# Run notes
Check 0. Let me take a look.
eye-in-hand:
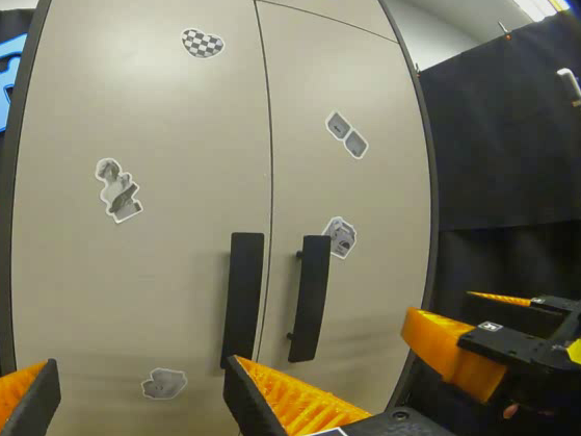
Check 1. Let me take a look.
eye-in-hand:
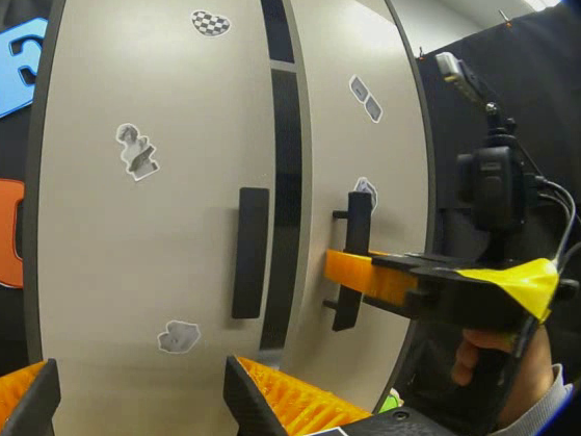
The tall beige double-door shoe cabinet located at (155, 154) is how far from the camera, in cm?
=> approx. 30.4 cm
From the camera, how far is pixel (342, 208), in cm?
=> approx. 39.9 cm
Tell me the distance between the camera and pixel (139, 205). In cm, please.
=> approx. 30.0 cm
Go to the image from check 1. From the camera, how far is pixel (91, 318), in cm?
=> approx. 28.3 cm
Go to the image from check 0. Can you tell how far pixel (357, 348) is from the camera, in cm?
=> approx. 38.8 cm
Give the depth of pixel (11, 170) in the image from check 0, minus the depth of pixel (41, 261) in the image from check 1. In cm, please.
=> -4.4 cm
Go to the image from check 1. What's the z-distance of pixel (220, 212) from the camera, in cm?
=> approx. 33.8 cm
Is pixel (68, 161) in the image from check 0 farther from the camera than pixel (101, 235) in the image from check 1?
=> nope
